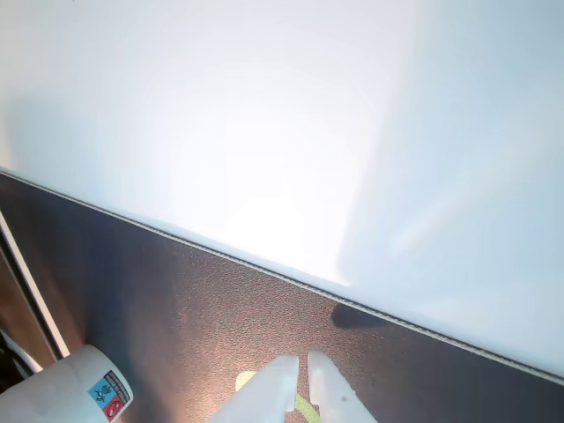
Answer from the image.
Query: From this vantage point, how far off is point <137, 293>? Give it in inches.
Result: Its depth is about 5.6 in.
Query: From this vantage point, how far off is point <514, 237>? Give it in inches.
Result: Its depth is about 2.7 in.
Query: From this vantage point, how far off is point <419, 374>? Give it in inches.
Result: Its depth is about 3.5 in.
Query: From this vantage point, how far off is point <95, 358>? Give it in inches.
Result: Its depth is about 6.9 in.
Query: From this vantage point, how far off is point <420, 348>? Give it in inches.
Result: Its depth is about 3.4 in.
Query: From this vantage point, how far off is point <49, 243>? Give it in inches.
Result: Its depth is about 6.7 in.
